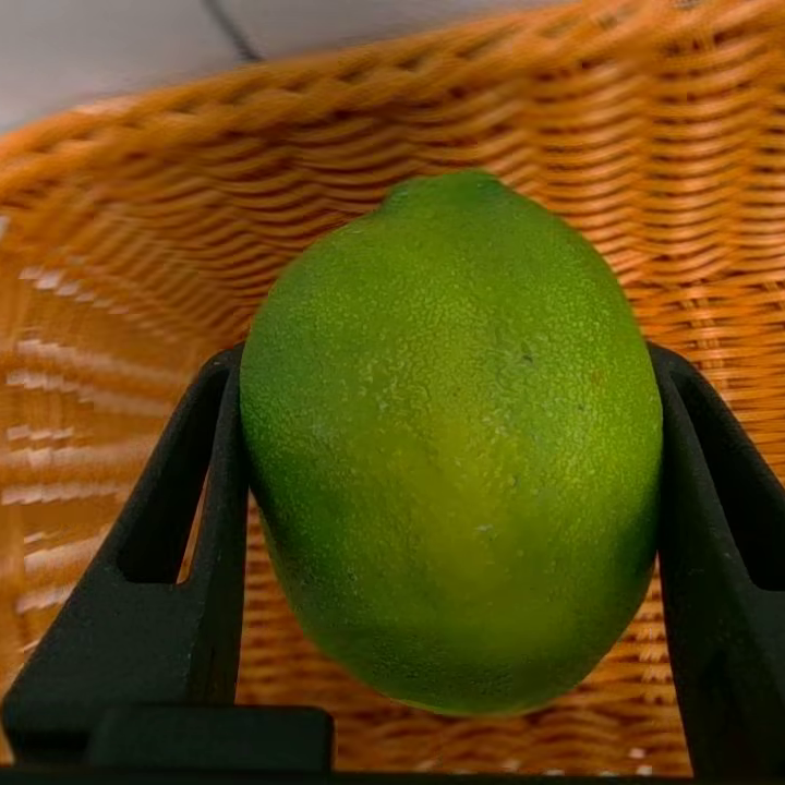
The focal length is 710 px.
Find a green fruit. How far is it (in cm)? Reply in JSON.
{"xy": [453, 418], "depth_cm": 8.5}
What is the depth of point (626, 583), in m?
0.095
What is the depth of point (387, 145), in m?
0.156
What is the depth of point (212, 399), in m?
0.114
